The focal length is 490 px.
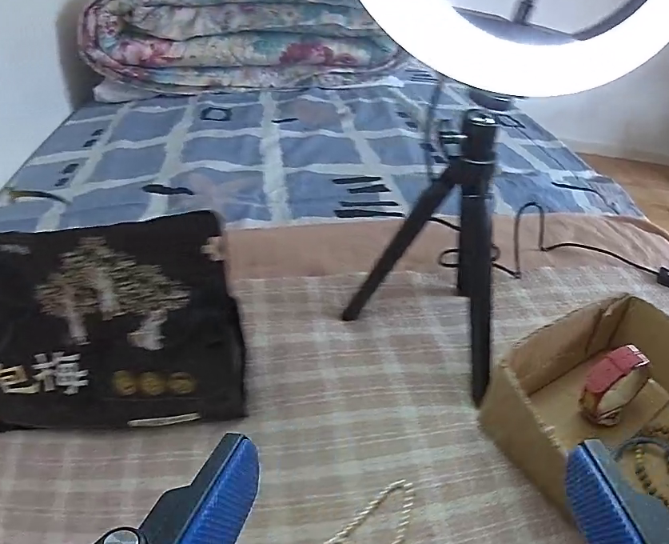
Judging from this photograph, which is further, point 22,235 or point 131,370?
point 131,370

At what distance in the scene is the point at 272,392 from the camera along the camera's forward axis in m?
0.346

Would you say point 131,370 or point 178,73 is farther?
point 178,73

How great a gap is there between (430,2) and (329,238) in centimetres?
31.9

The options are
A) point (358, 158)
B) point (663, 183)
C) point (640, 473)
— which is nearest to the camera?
point (640, 473)

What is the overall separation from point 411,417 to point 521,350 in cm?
9.0

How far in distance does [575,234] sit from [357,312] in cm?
31.0

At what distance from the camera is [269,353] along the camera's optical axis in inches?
14.83

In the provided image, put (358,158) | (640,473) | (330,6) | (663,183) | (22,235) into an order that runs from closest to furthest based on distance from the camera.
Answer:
(22,235), (640,473), (358,158), (330,6), (663,183)

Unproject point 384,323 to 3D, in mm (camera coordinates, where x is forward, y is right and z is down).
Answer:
(411, 41, 43)

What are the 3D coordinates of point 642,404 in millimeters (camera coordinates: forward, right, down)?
(325, 242, 103)

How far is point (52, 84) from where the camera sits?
0.847 metres

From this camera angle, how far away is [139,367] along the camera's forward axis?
286mm

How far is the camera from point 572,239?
53.7cm

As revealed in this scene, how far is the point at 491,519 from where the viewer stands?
26.2cm

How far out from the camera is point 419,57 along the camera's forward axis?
230mm

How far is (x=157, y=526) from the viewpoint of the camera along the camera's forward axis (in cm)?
7.9

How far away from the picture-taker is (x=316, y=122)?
2.833ft

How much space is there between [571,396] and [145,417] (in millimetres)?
310

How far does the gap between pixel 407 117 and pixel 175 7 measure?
21.20 inches

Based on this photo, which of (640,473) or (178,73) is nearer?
(640,473)

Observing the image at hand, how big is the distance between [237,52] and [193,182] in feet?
1.592

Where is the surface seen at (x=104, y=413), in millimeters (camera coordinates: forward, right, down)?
(298, -159, 90)
